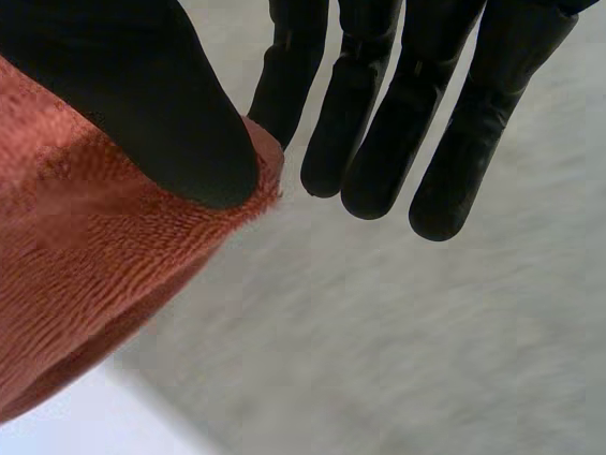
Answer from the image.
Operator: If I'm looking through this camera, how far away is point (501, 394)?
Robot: In camera coordinates, point (501, 394) has a depth of 20.8 in.
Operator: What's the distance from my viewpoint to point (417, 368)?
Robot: In this image, the depth of point (417, 368) is roughly 21.6 in.
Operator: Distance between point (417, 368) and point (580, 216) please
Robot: distance from point (417, 368) to point (580, 216) is roughly 11.4 in
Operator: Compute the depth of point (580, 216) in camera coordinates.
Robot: Point (580, 216) lies at roughly 21.2 in from the camera.
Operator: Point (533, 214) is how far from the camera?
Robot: Point (533, 214) has a depth from the camera of 21.6 in.
